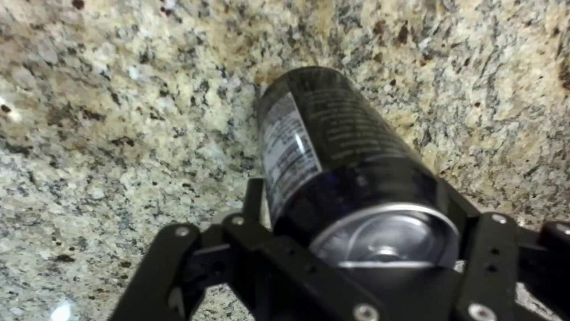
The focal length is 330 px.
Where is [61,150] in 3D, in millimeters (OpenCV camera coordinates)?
(-136, -7, 198)

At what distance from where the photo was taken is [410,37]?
191mm

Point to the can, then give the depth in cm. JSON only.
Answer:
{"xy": [338, 133], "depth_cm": 12.4}

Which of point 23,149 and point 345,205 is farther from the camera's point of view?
point 23,149

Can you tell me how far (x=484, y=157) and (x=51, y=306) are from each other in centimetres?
36.7

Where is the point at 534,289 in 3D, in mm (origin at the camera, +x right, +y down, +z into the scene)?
(88, 45, 116)

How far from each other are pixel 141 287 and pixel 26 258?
0.726 ft

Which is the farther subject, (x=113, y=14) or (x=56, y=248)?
(x=56, y=248)

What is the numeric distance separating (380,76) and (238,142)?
0.098 metres

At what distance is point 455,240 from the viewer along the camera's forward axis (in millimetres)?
106

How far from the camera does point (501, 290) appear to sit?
7.8 centimetres

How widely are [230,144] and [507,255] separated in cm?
16.0

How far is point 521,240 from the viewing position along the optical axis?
11.4cm

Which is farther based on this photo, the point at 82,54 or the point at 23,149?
the point at 23,149

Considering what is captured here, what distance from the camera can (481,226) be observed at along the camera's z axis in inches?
4.50

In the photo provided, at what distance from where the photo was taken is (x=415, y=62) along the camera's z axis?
200 millimetres

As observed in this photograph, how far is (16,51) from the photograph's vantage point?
0.166 meters

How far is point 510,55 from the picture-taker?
0.677 ft
